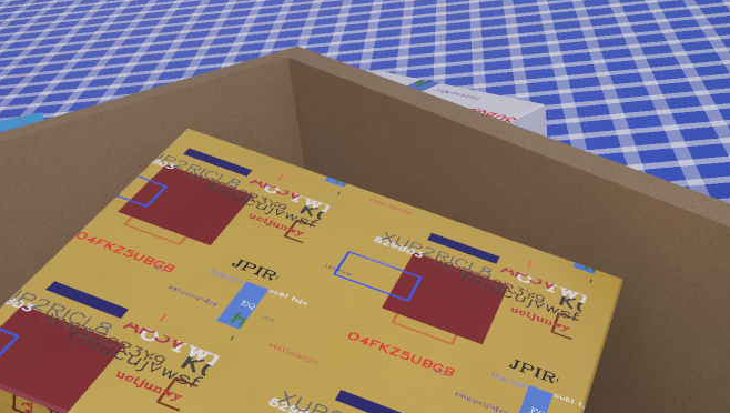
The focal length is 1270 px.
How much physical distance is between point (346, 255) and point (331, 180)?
0.131 feet

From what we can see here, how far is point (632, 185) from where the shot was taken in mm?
389

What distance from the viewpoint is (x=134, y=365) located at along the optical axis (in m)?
0.312

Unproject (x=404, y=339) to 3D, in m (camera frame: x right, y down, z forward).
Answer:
(0.011, 0.036, 0.341)

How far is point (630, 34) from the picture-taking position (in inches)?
36.66

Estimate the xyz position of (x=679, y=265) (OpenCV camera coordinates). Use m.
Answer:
(0.094, 0.018, 0.379)

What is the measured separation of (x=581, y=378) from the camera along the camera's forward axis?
0.341 m

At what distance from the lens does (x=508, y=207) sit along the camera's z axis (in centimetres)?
44.8

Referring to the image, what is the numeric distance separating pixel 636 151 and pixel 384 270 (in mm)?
395

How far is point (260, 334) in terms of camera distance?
331 millimetres

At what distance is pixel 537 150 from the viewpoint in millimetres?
425

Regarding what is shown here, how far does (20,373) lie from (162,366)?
3.4 centimetres

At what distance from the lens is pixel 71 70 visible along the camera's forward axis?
3.371 feet

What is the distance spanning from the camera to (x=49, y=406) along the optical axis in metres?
0.296

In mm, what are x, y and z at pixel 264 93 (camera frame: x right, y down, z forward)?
(-44, -50, 561)
